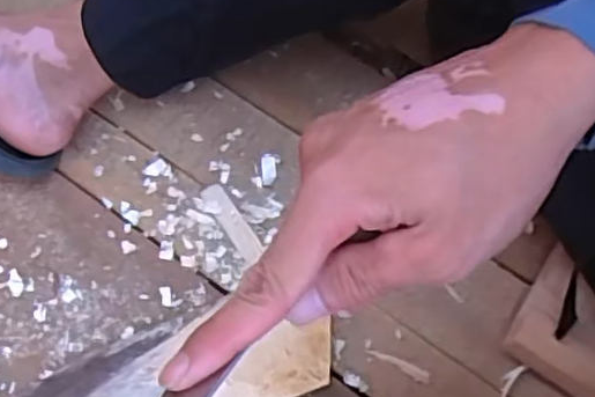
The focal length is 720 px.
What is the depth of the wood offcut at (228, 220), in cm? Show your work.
Opposite edges: (205, 188), (257, 259)
Actual span ≈ 7.3 cm
Span in the image = √((257 − 205)² + (259 − 188)²) = 88 px
Depth = focal length × actual span ÷ span in the image = 720 × 7.3 ÷ 88 = 59.7 cm
